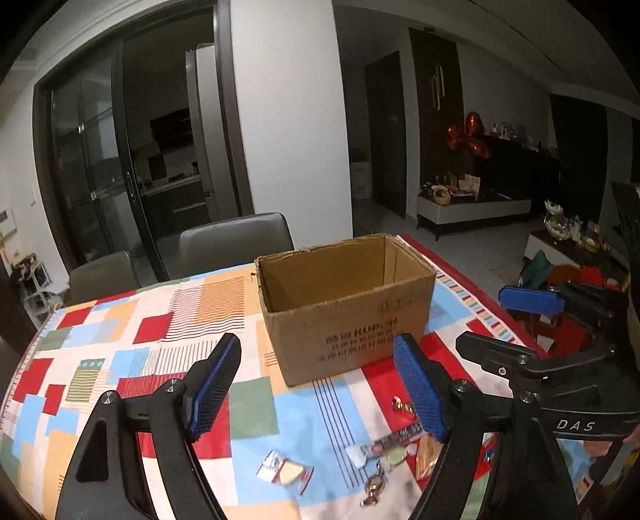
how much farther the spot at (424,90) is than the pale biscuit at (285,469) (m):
1.576
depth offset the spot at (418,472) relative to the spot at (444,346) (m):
-0.174
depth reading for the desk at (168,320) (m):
0.501
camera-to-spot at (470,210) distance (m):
2.194
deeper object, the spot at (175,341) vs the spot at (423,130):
spot at (423,130)
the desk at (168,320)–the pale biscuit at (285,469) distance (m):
0.434
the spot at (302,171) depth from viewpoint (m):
1.326
